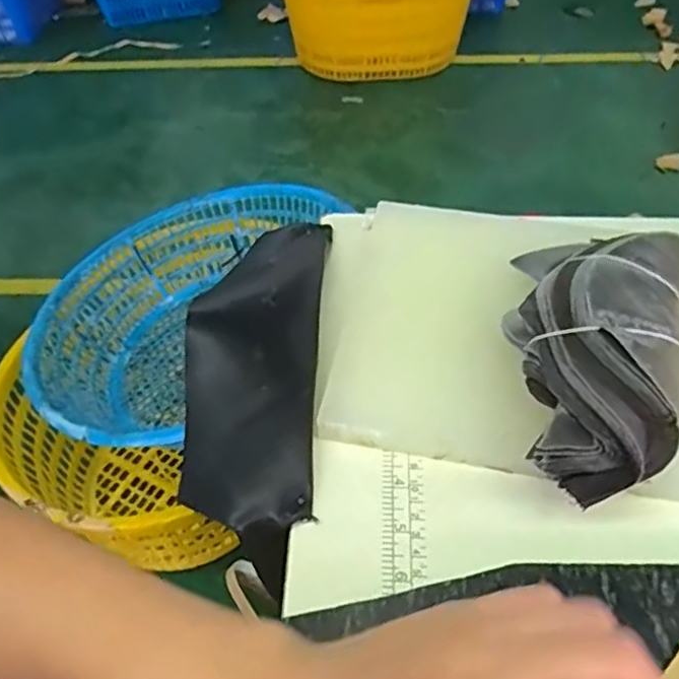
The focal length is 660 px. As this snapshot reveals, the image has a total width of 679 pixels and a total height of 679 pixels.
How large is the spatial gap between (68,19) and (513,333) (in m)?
2.658

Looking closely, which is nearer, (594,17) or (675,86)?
(675,86)

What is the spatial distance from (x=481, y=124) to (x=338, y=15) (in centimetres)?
53.7

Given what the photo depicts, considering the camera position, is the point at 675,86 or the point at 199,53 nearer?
the point at 675,86

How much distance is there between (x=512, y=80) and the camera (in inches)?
80.21

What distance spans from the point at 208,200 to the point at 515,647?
1.085m

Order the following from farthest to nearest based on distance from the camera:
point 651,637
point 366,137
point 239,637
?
1. point 366,137
2. point 651,637
3. point 239,637

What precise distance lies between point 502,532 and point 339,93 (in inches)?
75.91

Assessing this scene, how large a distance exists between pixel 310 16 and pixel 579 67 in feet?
2.777

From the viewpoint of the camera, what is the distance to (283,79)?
6.980 ft

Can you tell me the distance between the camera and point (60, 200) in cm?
171.1

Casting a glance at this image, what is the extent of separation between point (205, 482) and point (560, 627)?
8.24 inches

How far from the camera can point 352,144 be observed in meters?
1.904

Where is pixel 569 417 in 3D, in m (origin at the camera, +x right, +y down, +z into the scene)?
(0.116, 0.039, 0.329)

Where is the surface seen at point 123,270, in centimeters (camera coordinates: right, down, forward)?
(-39.0, -12.4, 118.4)

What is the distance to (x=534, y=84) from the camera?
2001 millimetres

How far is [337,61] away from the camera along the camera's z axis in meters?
2.014

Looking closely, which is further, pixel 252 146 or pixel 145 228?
pixel 252 146

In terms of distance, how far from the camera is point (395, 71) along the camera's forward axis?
2.048 metres

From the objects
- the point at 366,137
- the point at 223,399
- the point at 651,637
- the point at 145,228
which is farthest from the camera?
the point at 366,137

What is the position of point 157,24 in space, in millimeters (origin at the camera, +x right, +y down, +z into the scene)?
(-663, -1147, 2390)

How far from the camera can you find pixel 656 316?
0.340 m

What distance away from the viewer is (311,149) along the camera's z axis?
1.847 m
